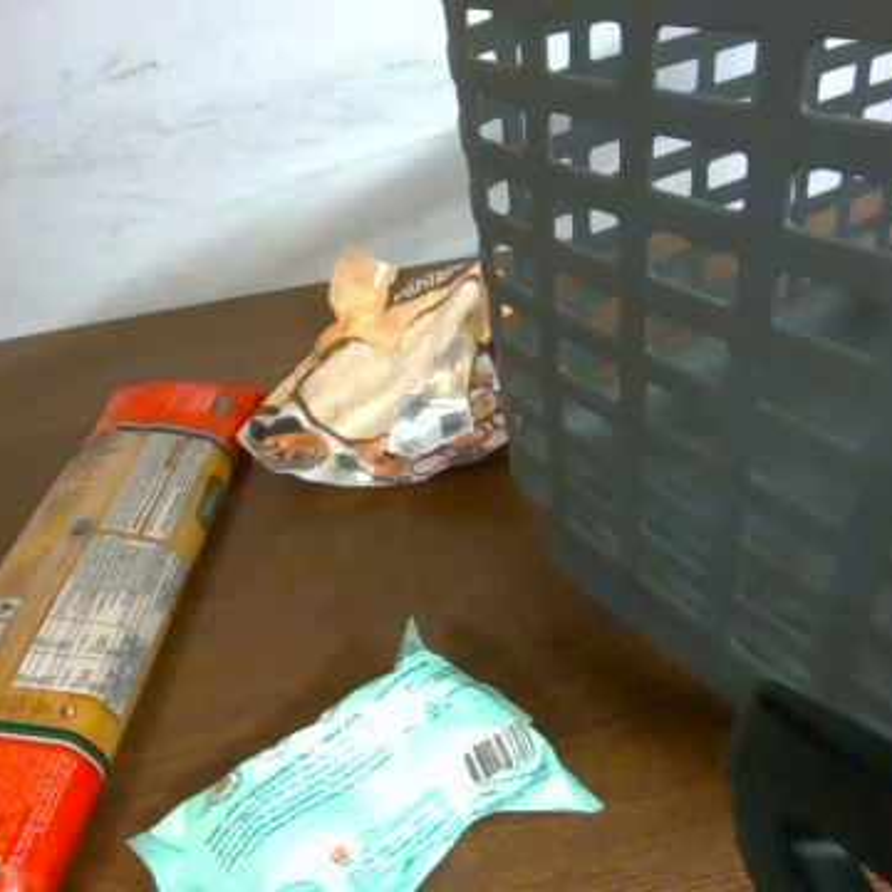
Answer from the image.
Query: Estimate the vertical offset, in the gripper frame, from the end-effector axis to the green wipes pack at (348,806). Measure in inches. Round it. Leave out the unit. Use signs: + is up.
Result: -5
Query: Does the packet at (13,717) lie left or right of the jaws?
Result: left
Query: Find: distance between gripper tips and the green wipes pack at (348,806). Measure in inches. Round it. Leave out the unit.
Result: 6
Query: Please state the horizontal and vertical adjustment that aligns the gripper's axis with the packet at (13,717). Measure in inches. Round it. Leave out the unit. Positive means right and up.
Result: -4, -5
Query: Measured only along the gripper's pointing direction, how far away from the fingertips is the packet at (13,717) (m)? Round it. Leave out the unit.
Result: 0.14
